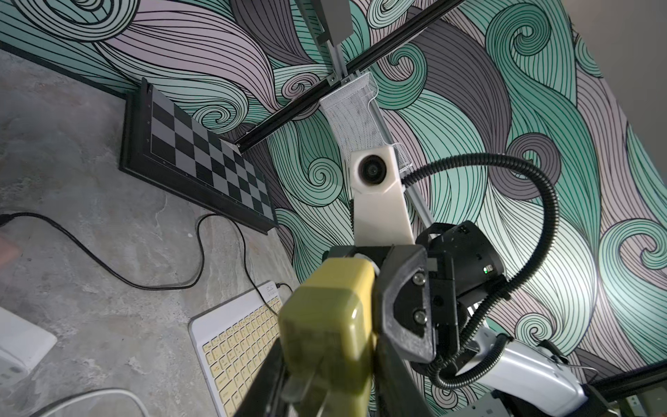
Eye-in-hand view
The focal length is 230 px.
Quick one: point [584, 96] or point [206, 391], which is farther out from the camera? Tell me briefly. Point [584, 96] sits farther back.
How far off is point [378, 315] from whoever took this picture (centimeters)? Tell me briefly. I'd estimate 9.6cm.
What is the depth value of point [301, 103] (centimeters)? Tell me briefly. Roughly 72.9cm from the viewpoint.
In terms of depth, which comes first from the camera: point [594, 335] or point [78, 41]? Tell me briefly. Point [78, 41] is closest.
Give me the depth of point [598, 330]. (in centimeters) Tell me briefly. Roughly 60.7cm from the viewpoint.
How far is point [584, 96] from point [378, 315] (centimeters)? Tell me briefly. Around 87.4cm, point to point.
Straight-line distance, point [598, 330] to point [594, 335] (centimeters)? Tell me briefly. Estimated: 1.5cm.
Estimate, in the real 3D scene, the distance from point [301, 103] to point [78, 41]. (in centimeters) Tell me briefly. roughly 48.5cm
